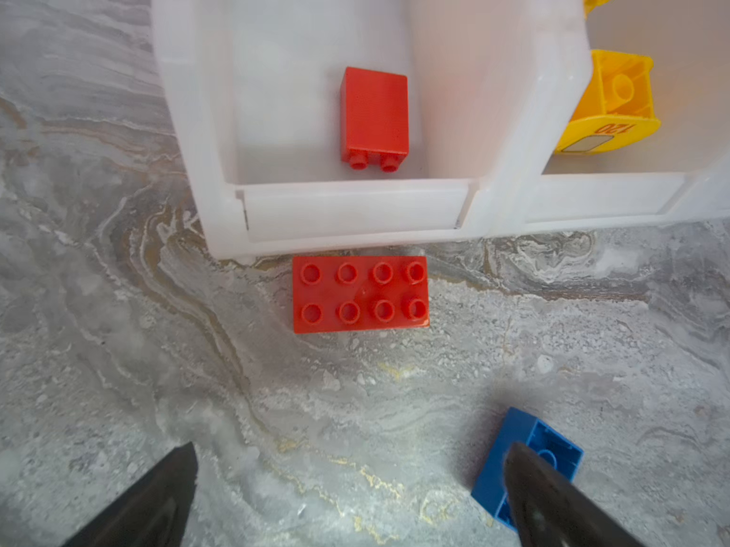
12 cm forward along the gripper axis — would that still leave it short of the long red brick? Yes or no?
no
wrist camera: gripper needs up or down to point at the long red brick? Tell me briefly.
Needs to go up.
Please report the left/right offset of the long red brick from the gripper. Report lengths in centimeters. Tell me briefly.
0.6 cm right, roughly.
